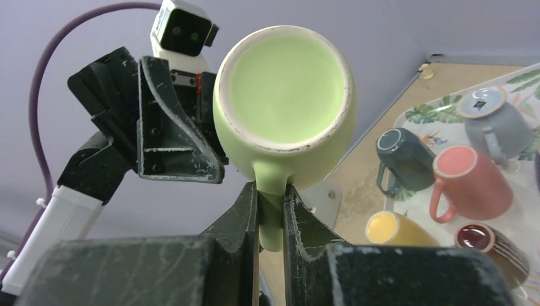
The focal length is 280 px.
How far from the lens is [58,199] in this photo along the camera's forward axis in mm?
319

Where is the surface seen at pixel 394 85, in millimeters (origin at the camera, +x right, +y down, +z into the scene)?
(340, -204, 783)

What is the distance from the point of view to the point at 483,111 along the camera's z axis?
414 millimetres

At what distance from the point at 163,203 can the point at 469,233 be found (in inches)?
25.42

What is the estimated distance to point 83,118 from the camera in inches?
23.52

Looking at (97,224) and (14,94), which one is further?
(97,224)

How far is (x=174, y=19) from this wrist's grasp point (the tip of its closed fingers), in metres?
0.201

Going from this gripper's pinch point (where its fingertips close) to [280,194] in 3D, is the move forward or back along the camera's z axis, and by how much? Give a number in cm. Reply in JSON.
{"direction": "back", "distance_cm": 2.6}

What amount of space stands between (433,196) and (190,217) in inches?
22.83

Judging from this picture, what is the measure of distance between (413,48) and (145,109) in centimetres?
77.3

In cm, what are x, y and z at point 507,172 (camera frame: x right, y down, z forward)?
(36.3, 2.4, 42.6)

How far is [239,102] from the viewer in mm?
114

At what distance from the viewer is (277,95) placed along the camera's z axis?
0.114 metres

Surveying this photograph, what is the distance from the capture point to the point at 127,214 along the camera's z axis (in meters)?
0.693

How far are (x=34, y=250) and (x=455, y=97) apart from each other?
0.763m

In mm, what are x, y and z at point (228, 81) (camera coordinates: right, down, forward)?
(-19, -31, 114)

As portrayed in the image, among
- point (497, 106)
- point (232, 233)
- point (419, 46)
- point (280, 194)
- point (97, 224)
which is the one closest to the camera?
point (232, 233)

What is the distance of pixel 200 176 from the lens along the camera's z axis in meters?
0.201

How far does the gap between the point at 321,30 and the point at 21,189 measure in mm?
784

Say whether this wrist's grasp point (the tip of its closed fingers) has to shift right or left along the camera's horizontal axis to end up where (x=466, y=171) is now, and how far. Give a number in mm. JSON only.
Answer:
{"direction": "right", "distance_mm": 258}

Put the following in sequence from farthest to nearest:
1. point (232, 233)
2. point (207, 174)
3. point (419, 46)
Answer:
point (419, 46), point (207, 174), point (232, 233)

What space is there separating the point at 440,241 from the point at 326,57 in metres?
0.442

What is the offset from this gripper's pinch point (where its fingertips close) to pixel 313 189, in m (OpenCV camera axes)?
(0.089, 0.047, 0.479)

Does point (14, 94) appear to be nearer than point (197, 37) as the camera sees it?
No

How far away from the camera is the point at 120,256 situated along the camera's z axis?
0.107 feet

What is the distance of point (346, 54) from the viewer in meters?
0.711

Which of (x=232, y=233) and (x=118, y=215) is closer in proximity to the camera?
(x=232, y=233)
